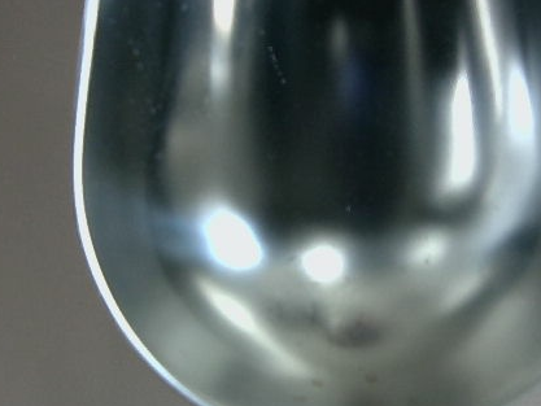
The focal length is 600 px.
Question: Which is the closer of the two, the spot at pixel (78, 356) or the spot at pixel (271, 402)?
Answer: The spot at pixel (271, 402)

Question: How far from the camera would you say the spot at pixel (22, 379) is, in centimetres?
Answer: About 31.9 centimeters

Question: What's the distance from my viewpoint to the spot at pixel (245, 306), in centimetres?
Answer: About 12.9 centimeters

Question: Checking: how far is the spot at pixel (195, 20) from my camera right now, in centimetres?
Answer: About 13.7 centimeters

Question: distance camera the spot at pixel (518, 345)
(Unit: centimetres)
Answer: About 11.7 centimeters

